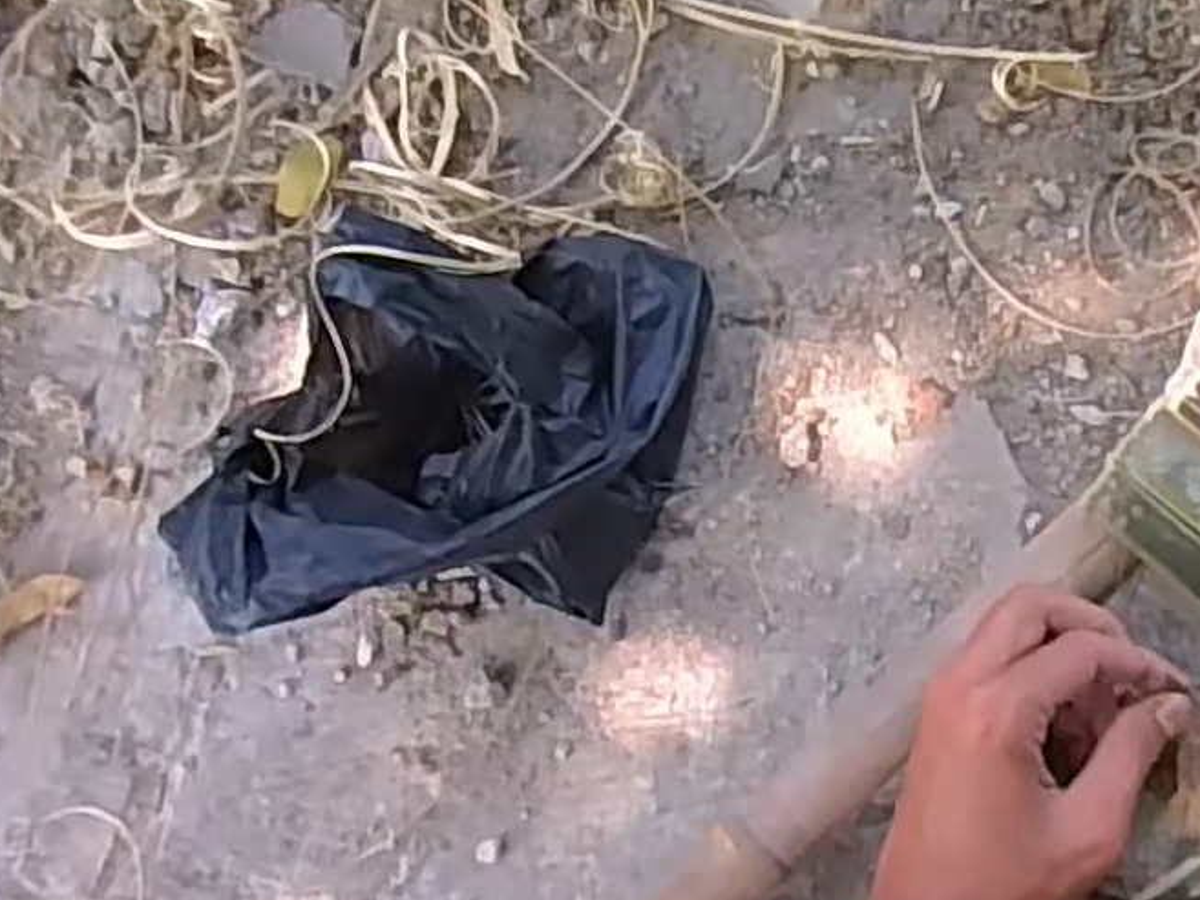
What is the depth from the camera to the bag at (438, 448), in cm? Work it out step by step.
Edges: (163, 516), (659, 516)
Actual size across the line of sight ≈ 21.4 cm
Size in pixels = 659 - 163 = 496 px
Focal length ≈ 1300 px
Distance = focal length * actual size / size in pixels = 1300 * 21.4 / 496 = 56.1 cm
